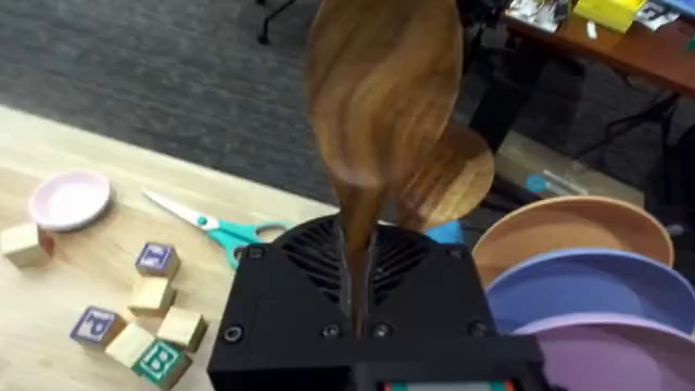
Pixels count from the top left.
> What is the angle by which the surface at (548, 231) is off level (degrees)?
63
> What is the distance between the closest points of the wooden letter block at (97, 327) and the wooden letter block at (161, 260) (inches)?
1.8
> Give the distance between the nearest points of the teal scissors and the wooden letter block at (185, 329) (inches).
2.7
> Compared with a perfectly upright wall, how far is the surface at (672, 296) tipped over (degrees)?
8
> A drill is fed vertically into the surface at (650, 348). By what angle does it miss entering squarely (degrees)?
73
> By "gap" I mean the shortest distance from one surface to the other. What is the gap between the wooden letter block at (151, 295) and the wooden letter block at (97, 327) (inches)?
0.3
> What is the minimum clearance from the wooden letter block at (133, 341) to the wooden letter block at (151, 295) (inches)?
0.6
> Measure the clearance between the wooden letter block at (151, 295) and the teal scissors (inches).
2.3
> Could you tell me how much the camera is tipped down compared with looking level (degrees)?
51
